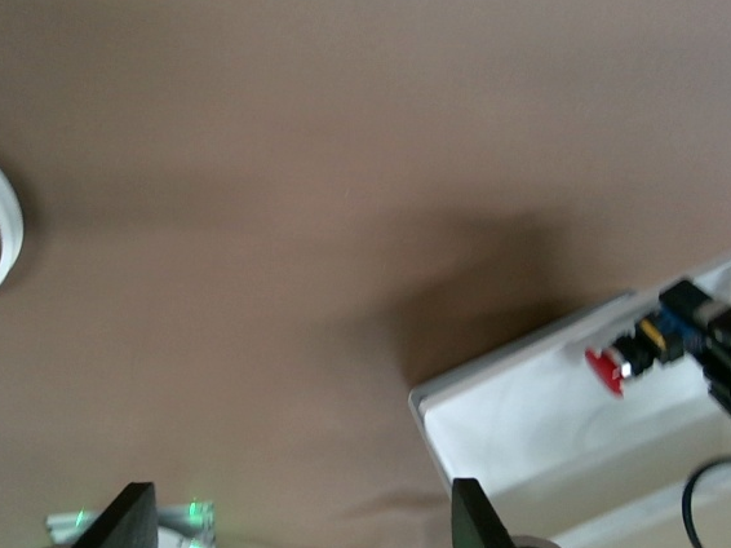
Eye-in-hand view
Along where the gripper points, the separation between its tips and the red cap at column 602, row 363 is 19.9 cm.
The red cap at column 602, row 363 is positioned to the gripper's right.
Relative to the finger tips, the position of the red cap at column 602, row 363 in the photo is higher.
